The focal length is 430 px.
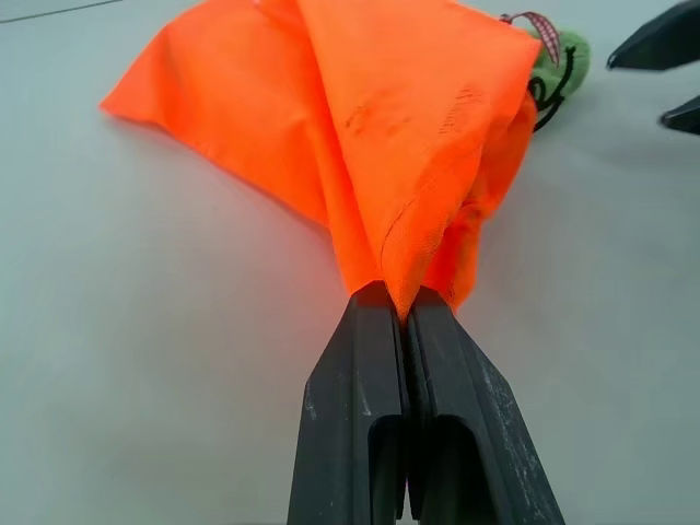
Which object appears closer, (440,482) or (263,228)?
(440,482)

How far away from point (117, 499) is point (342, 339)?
7.4 cm

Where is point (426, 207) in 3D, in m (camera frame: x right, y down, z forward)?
(0.017, -0.012, 0.095)

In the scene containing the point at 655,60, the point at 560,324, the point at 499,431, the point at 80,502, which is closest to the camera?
the point at 499,431

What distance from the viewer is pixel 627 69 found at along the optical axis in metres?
0.189

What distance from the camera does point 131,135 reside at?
0.578 ft

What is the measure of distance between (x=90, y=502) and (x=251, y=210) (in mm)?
101

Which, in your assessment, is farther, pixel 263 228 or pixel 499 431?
pixel 263 228

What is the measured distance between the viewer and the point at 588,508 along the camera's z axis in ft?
0.355

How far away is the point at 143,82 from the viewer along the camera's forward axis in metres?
0.173

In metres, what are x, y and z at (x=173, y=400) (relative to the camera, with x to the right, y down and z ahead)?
(-0.047, 0.037, 0.116)

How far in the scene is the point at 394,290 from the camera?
0.276ft

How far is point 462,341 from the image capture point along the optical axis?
72 millimetres

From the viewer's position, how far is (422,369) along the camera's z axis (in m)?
0.067

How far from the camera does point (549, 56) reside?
20.1cm

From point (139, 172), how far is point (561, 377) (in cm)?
16.4

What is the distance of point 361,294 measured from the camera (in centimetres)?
8.5

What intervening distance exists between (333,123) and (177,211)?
6.4cm

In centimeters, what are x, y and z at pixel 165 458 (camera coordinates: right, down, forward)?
(-4.6, 4.9, 10.8)

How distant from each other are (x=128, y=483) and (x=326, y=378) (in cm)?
7.1

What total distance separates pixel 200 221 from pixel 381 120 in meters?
0.075

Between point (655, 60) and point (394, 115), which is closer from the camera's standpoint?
point (394, 115)

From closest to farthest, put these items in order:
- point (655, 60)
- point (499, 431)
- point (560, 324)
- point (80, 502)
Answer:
point (499, 431)
point (80, 502)
point (560, 324)
point (655, 60)
